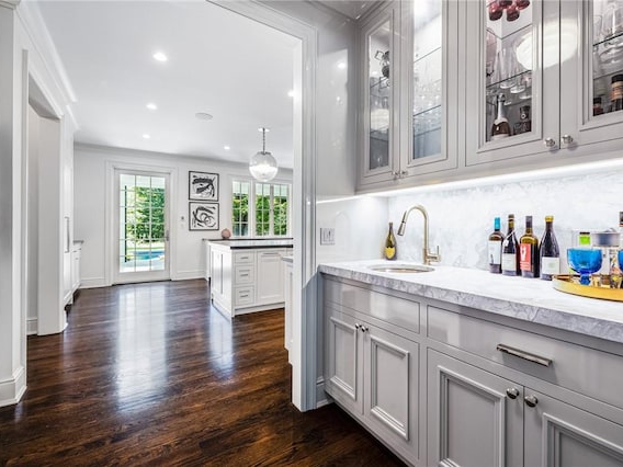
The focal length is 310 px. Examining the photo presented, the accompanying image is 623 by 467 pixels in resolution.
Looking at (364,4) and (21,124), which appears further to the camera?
(21,124)

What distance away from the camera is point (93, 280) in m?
6.06

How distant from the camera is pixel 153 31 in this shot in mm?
2563

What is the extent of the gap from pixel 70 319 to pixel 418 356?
4.31 meters

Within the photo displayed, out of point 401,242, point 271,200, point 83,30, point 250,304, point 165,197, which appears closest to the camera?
point 401,242

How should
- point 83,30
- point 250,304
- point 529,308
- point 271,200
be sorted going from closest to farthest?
point 529,308 → point 83,30 → point 250,304 → point 271,200

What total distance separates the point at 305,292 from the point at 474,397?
1036 millimetres

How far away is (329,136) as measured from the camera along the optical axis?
1.93 metres

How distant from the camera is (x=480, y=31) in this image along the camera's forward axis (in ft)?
4.40

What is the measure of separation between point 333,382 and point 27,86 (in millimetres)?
3162

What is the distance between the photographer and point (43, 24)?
254 centimetres

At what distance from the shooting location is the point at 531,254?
1372 millimetres

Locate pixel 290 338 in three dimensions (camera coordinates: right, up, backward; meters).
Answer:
(-0.18, -0.90, -2.67)

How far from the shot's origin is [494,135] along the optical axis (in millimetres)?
1310

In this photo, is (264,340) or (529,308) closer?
(529,308)

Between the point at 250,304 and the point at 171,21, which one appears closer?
the point at 171,21

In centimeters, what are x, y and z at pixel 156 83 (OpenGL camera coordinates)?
(-167, 163, -345)

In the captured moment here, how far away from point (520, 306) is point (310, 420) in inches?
55.5

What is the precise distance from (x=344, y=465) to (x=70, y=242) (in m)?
4.69

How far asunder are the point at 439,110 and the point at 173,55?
2535 millimetres

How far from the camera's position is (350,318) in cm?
169

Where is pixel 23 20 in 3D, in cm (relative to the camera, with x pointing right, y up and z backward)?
(-209, 155, -236)

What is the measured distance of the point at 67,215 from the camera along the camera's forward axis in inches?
162
